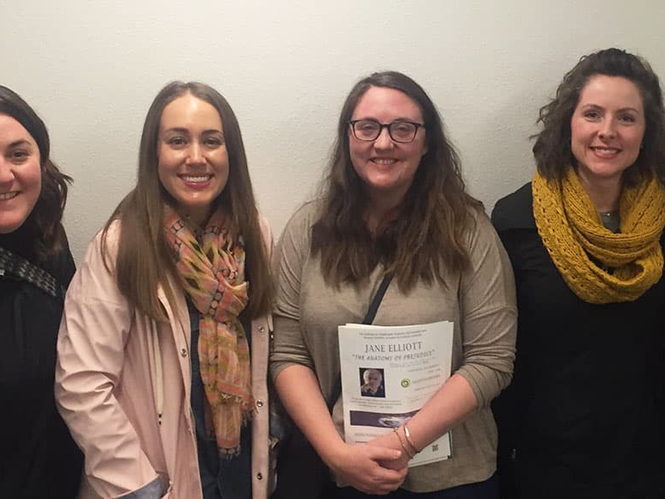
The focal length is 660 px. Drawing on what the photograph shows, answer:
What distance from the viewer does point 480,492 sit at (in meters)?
1.72

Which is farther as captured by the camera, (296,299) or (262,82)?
(262,82)

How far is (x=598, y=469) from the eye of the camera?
1.76 m

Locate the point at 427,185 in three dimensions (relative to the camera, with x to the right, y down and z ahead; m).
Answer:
(0.26, -0.17, 1.79)

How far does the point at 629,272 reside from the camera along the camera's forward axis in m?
1.74

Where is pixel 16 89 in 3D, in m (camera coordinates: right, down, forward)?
(-0.97, -0.49, 2.12)

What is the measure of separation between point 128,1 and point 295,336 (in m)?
1.16

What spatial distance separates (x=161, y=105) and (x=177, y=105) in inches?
1.9

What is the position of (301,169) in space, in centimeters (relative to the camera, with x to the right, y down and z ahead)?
(-10, -26, 218)

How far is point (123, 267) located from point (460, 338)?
2.81ft

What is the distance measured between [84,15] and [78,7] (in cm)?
3

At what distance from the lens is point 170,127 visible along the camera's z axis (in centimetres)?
169

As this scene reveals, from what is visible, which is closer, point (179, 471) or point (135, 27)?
point (179, 471)

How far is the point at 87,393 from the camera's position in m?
1.58

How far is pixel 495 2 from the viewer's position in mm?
2083

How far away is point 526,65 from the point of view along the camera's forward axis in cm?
212

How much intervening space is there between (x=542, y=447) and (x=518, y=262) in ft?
1.71

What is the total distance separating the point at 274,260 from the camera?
6.08ft

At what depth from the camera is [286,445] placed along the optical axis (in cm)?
187

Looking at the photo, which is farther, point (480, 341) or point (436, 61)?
point (436, 61)

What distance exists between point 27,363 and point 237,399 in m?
0.49
